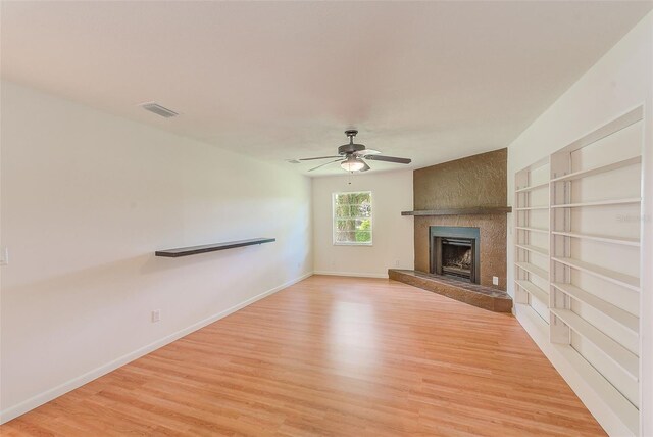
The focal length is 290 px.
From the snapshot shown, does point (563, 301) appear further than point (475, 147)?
No

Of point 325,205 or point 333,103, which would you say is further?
point 325,205

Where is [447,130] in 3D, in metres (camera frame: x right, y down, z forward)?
(1.40, -1.03, 3.36)

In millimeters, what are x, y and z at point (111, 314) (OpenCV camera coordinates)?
(-2012, 903, 2711)

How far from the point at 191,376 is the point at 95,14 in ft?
8.71

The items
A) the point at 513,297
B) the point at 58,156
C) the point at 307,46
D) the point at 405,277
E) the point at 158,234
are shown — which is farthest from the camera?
the point at 405,277

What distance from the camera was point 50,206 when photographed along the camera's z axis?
2289 mm

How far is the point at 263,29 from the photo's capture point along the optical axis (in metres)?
1.51

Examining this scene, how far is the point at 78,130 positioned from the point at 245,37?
1.93 meters

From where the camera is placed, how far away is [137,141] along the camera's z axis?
2969mm

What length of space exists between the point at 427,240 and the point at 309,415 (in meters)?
4.49

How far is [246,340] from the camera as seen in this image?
3297 millimetres

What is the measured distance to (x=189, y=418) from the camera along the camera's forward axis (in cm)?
204

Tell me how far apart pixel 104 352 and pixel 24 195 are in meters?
1.50

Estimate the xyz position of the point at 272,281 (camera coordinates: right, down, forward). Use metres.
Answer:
(-0.99, 1.16, 5.34)

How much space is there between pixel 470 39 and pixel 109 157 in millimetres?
3079

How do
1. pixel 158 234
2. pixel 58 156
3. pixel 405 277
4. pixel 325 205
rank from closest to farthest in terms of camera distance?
pixel 58 156 → pixel 158 234 → pixel 405 277 → pixel 325 205

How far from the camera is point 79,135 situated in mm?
2488

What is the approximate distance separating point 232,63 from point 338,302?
149 inches

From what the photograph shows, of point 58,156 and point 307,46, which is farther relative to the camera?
point 58,156

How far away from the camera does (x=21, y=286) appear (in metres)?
2.12

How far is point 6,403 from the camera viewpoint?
80.2 inches

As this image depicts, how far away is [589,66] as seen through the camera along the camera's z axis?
1957 mm
